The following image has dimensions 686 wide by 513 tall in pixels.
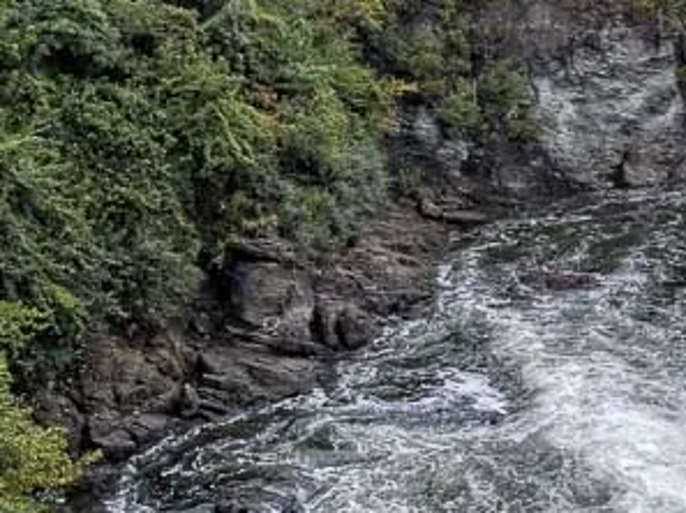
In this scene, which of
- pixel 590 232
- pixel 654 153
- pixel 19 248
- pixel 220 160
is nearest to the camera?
pixel 19 248

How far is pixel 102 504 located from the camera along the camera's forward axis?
48.3 feet

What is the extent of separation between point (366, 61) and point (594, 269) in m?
10.1

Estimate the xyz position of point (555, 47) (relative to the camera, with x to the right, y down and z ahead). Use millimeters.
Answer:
(7222, -7093, 35021)

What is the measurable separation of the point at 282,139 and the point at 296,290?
3.86 meters

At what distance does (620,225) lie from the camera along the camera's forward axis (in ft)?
99.6

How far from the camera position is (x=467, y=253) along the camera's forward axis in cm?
2785

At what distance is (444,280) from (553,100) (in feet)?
38.4

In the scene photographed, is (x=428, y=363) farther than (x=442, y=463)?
Yes

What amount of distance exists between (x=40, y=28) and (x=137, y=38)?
248 centimetres

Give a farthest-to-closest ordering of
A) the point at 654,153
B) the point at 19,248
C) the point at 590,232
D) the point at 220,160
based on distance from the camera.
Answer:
the point at 654,153 > the point at 590,232 > the point at 220,160 > the point at 19,248

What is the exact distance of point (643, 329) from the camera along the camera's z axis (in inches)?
860

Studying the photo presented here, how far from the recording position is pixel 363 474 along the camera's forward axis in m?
15.6

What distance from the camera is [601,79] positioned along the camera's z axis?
35257 mm

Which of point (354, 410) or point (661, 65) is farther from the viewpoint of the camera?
point (661, 65)

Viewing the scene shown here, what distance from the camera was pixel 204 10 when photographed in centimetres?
2340

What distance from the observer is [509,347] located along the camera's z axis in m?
20.8

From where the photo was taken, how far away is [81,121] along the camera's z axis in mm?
18535

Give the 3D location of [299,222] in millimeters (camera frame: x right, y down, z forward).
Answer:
(-958, -721, 22100)

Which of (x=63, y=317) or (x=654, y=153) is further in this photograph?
(x=654, y=153)

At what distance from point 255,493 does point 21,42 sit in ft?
31.3

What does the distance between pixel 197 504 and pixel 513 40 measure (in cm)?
2411

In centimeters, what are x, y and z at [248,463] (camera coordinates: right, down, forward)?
(-151, 329, 1599)
